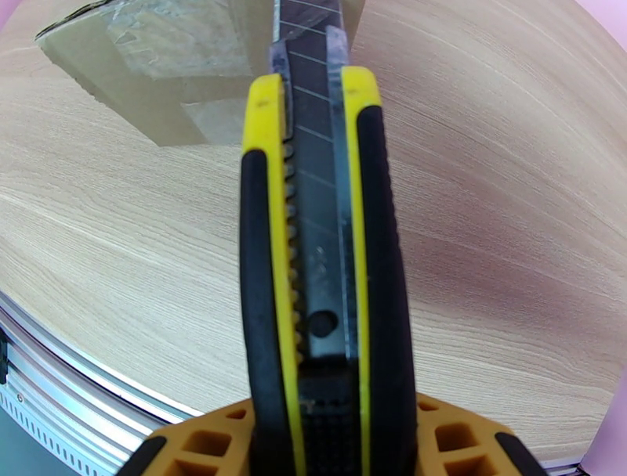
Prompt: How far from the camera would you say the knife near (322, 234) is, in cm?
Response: 6.4cm

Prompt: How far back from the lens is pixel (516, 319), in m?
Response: 0.251m

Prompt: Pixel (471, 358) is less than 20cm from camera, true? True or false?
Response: False

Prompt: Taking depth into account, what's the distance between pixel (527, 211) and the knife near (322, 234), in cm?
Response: 26.6cm

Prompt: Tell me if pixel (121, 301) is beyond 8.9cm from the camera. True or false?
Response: True

